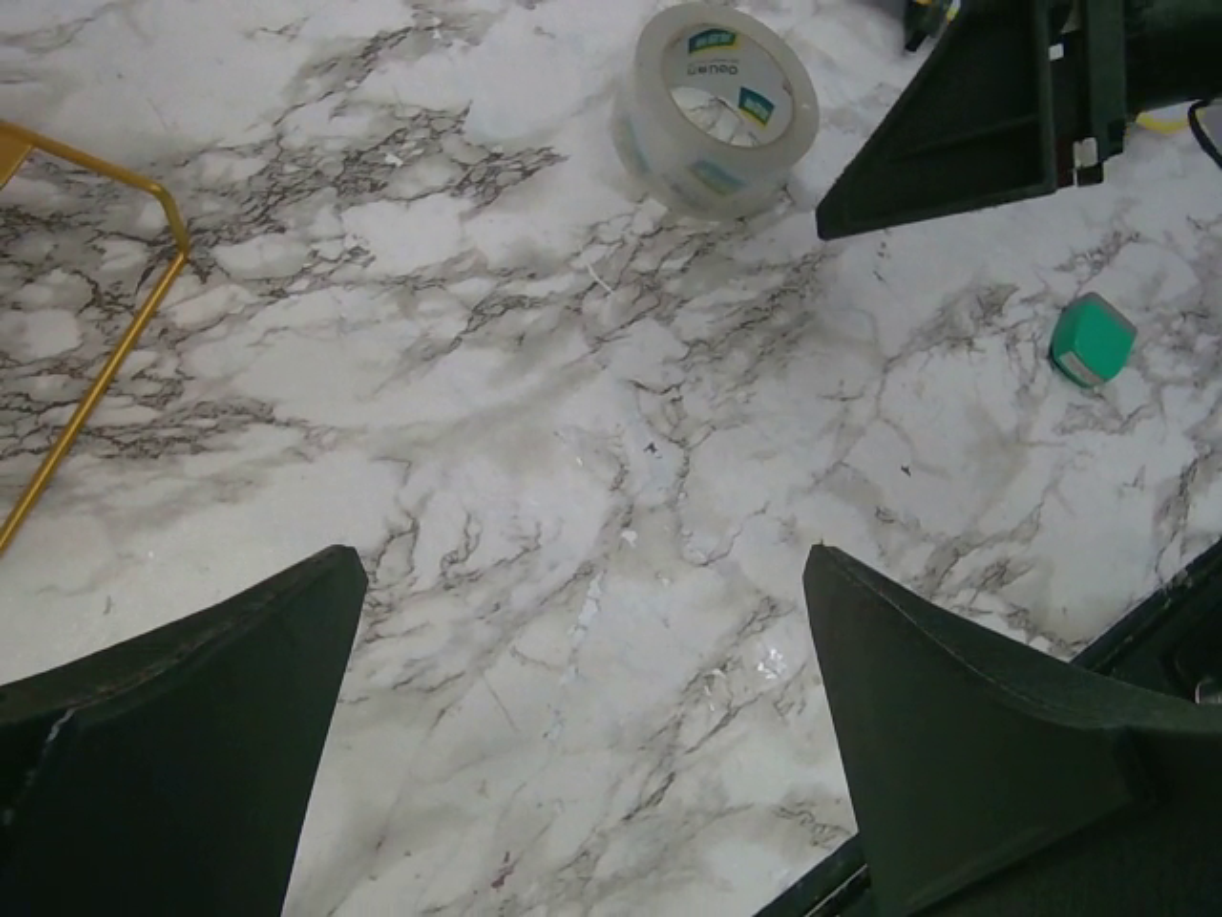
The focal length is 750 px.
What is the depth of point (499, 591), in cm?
33.6
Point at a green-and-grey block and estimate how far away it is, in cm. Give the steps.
Location: (1093, 339)
Edges: (1063, 314), (1120, 370)
Span in pixels = sqrt((1120 - 1063)^2 + (370 - 314)^2) = 80 px
Physical span: about 5.0 cm
Distance from the camera = focal length * physical span / span in pixels = 750 * 5.0 / 80 = 46.9 cm
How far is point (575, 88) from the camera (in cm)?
42.5
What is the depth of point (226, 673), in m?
0.097
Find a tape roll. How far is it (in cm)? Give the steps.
Location: (707, 48)
Edges: (631, 72), (800, 157)
Span in pixels = sqrt((800 - 631)^2 + (157 - 72)^2) = 189 px
Physical span: about 10.0 cm
Distance from the camera = focal length * physical span / span in pixels = 750 * 10.0 / 189 = 39.7 cm
